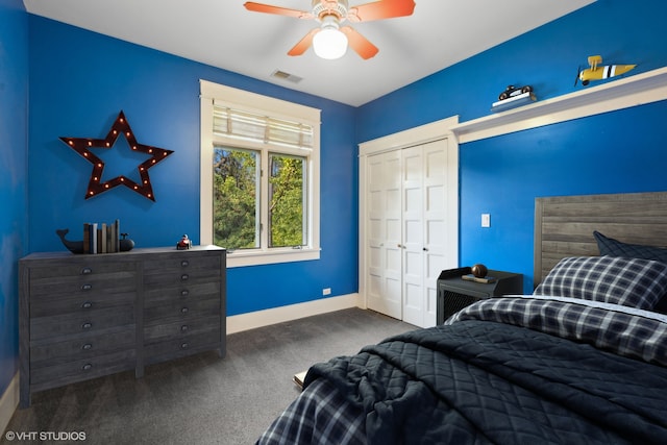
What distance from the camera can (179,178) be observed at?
299 centimetres

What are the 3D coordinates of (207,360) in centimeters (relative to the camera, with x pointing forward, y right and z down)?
(266, -106, 117)

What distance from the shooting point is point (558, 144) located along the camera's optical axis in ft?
7.97

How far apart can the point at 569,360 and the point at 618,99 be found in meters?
2.01

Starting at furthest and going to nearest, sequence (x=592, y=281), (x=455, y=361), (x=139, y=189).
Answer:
(x=139, y=189), (x=592, y=281), (x=455, y=361)

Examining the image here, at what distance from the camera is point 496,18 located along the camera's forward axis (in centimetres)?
241

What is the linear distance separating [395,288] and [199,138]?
2.73 meters

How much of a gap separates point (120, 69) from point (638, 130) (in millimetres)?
3967

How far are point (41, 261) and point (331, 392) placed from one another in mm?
2121

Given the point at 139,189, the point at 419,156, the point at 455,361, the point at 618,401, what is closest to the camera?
the point at 618,401

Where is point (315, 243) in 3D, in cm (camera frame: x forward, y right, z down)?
(391, -23, 26)

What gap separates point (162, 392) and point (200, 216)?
61.2 inches

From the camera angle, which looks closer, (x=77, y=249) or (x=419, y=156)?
(x=77, y=249)

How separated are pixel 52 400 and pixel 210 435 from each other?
1200mm

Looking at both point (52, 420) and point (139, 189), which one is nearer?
point (52, 420)

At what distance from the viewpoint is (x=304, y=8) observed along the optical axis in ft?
7.72

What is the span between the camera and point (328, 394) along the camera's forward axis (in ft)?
3.55

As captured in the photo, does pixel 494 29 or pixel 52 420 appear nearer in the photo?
pixel 52 420

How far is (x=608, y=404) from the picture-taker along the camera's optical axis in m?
0.80

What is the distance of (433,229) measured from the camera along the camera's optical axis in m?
3.39

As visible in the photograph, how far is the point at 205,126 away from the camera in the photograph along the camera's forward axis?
10.2 ft

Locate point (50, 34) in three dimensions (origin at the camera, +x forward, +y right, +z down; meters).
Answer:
(2.44, -2.20, -1.46)

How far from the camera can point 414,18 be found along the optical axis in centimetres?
240
